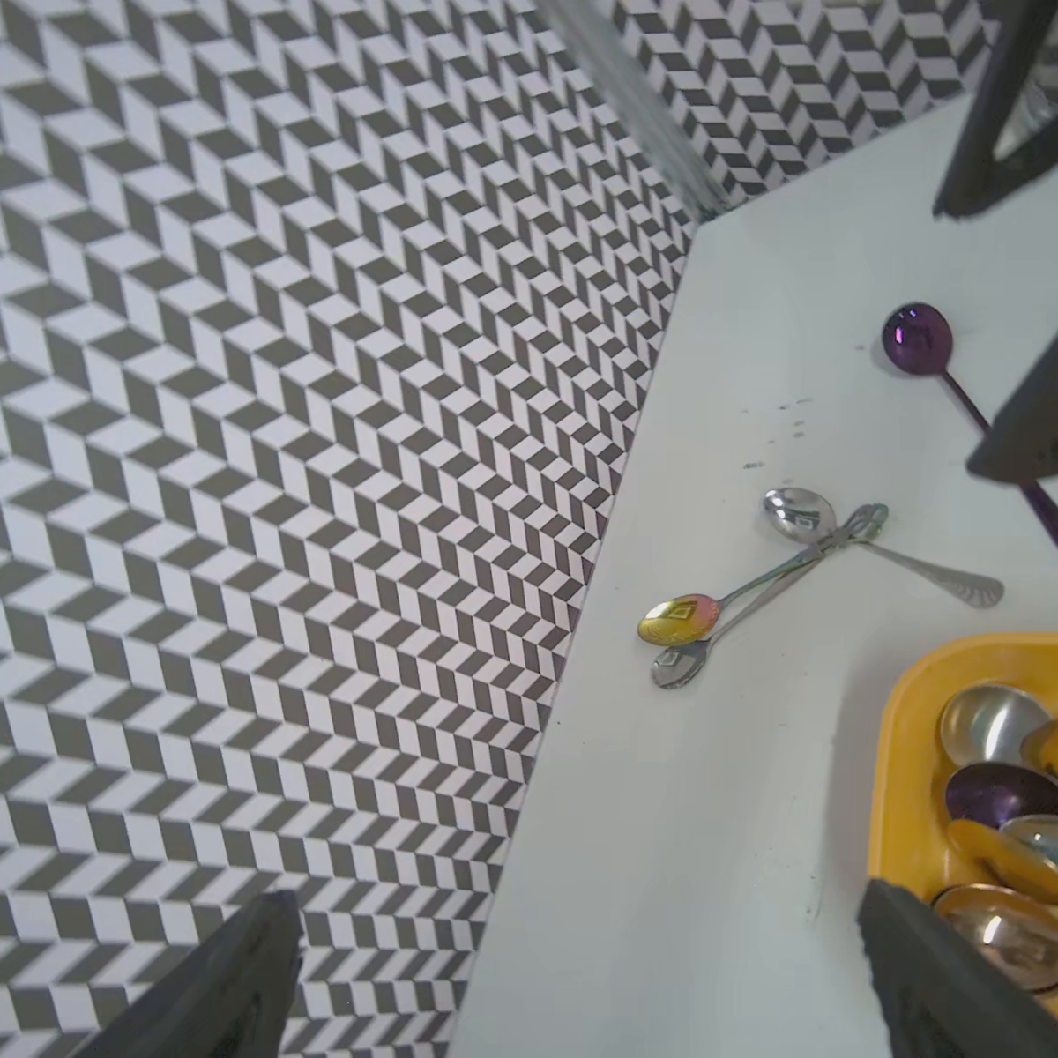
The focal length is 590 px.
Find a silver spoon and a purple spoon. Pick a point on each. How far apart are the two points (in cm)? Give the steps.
Silver spoon: at (676, 666), depth: about 47.6 cm
Purple spoon: at (917, 339), depth: about 41.3 cm
Gap in the image plane: about 27.2 cm
Depth gap = 47.6 - 41.3 = 6.3 cm
Distance = sqrt(gap in the image plane^2 + depth gap^2) = sqrt(27.2^2 + 6.3^2) = 27.9 cm
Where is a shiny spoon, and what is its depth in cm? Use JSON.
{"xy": [1011, 927], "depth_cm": 26.2}
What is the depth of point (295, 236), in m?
0.44
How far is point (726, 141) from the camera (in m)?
0.66
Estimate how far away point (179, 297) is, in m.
0.40
